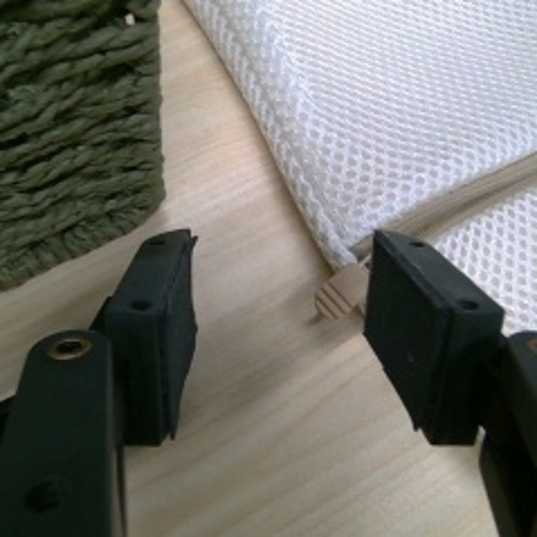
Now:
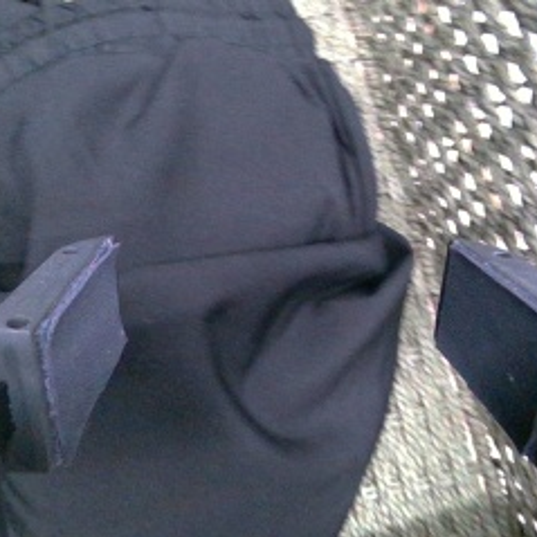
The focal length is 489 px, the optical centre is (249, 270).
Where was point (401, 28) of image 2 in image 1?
out of view
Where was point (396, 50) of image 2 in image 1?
out of view
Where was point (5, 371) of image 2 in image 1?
on the gripper
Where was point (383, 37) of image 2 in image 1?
out of view
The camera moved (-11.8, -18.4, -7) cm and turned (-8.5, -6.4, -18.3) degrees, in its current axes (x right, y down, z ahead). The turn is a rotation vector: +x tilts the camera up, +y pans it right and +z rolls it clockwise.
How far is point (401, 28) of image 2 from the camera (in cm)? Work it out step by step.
Same point in image 1: out of view, so can't triangulate
Estimated depth ~ 21.4 cm
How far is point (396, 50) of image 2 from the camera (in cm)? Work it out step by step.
Same point in image 1: out of view, so can't triangulate
Estimated depth ~ 22.0 cm
